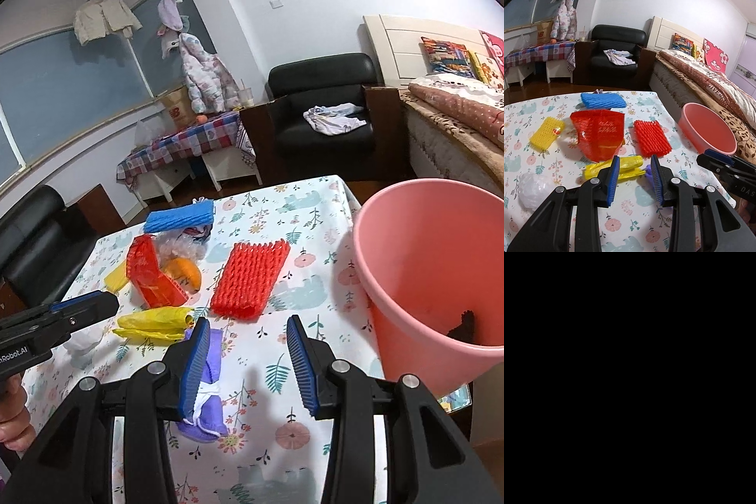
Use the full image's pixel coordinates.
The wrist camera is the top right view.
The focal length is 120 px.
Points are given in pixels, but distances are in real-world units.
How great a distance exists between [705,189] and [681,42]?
203.2 cm

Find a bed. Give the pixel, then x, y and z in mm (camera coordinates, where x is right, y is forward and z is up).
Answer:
(722, 81), at (605, 574, 300)

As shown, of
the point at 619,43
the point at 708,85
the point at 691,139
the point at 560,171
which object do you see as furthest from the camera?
the point at 619,43

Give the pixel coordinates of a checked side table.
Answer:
[538, 52]

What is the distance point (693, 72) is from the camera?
0.716 m

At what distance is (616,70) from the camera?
46.70 inches

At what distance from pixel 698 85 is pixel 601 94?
713 millimetres

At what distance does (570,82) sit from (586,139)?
1461mm

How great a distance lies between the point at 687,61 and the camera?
35.56 inches

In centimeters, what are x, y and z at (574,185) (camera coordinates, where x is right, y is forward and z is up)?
(-8.9, 15.8, -9.3)

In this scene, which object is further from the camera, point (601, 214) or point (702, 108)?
point (702, 108)

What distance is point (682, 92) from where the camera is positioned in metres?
0.777

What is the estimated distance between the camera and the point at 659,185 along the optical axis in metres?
0.077

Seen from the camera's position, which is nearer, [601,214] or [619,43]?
[601,214]

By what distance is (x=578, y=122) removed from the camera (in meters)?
0.178

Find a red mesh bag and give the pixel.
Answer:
(600, 133)

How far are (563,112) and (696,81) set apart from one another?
31.79 inches

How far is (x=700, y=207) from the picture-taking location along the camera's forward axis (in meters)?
0.058

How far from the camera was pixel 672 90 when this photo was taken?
907mm

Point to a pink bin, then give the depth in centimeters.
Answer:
(708, 129), 39.7 centimeters

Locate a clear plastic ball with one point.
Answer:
(534,188)

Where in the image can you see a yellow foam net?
(544, 133)

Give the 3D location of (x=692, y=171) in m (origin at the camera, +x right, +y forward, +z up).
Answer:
(0.131, 0.215, -0.096)
